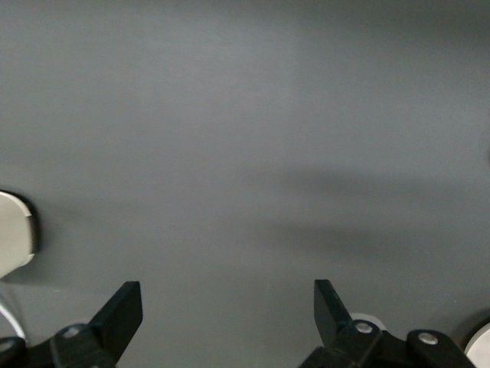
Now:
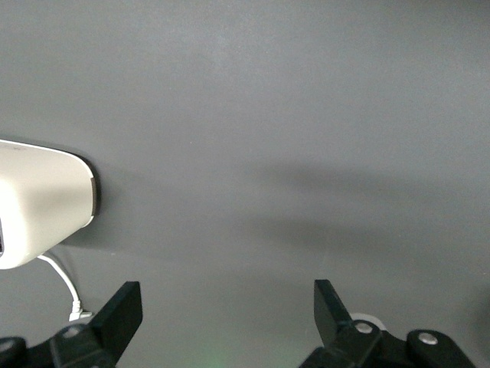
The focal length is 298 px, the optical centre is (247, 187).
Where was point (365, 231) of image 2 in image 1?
[304, 262]
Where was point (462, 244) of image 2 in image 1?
[402, 272]
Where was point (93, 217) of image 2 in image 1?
[33, 255]
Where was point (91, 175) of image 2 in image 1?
[28, 214]
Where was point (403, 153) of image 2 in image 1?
[332, 183]
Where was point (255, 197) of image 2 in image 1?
[191, 230]
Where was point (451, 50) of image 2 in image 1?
[367, 82]
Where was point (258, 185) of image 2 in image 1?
[193, 219]
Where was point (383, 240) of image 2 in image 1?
[323, 270]
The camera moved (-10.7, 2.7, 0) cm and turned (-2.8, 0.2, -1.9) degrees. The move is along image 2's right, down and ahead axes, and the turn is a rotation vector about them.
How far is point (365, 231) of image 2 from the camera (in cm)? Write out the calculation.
Match in image 1: (304, 262)
Lens distortion: small
With the camera's turn undone = (304, 262) rotated by (2.8, -0.2, 1.9) degrees = (300, 248)
Shift in x = 300 - 365 = -65 px
Pixels from centre = 300 - 247 = 53 px
Depth = (focal length * move right - pixels from centre * move ahead) / shift = (298 * (-10.7) - 53 * 0) / (-65) = (-3188.6 - 0) / (-65) = -3188.6 / (-65) = 49.1 cm
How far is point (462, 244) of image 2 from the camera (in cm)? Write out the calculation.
Match in image 1: (402, 272)
Lens distortion: small
With the camera's turn undone = (402, 272) rotated by (2.8, -0.2, 1.9) degrees = (396, 261)
Shift in x = 396 - 462 = -66 px
Pixels from centre = 396 - 247 = 149 px
Depth = (focal length * move right - pixels from centre * move ahead) / shift = (298 * (-10.7) - 149 * 0) / (-66) = (-3188.6 - 0) / (-66) = -3188.6 / (-66) = 48.3 cm
